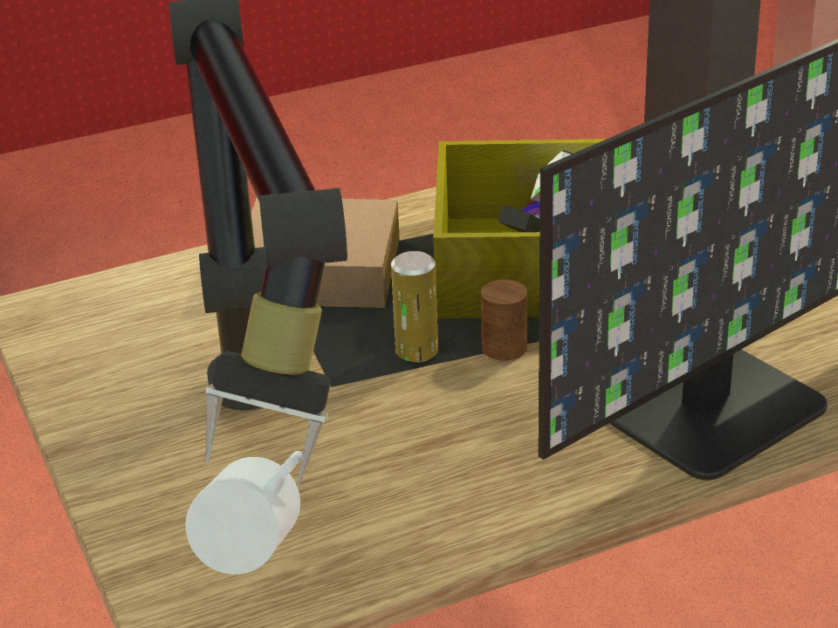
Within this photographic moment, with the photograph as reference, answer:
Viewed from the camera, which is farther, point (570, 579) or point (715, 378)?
point (570, 579)

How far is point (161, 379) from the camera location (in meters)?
1.979

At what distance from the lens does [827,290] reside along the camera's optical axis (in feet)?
6.295

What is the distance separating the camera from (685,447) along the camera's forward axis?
1814 millimetres

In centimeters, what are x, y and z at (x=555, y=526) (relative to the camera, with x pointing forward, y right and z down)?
(172.6, 14.6, 22.7)

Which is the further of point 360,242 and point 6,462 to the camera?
point 6,462

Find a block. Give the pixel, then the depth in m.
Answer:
(518, 220), 2.075 m

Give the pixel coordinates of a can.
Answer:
(415, 306)

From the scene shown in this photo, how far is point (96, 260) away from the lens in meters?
3.915

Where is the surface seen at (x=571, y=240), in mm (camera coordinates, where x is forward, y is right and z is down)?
(1574, 148, -72)

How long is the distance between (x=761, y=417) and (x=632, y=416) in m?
0.147

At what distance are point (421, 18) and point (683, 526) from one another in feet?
7.121

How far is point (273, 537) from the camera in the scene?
1.519 meters

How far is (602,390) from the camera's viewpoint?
1711mm

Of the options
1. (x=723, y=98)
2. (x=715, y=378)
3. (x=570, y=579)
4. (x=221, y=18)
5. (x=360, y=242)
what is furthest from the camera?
(x=570, y=579)

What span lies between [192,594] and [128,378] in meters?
0.406

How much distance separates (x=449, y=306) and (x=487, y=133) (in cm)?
239.8

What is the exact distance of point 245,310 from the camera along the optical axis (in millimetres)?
1864

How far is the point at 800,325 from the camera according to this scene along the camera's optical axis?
2028mm
